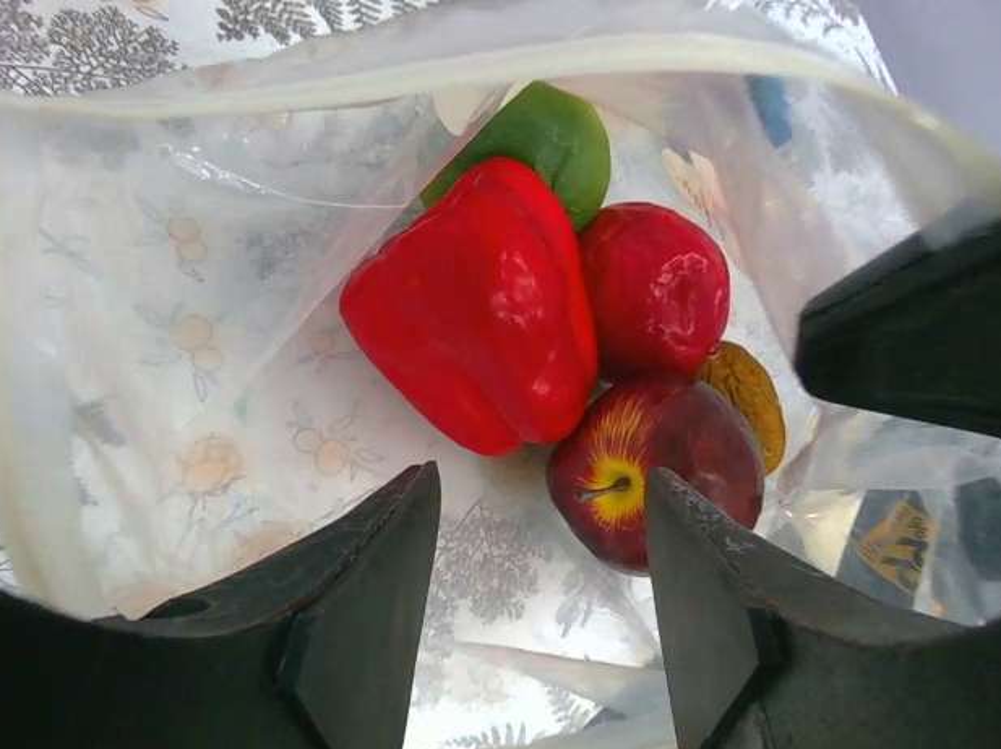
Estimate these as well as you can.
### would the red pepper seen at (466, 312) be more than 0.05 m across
Yes.

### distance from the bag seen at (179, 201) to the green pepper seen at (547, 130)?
0.127 m.

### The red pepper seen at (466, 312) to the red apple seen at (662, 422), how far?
0.074 m.

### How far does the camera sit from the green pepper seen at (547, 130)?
0.236 m.

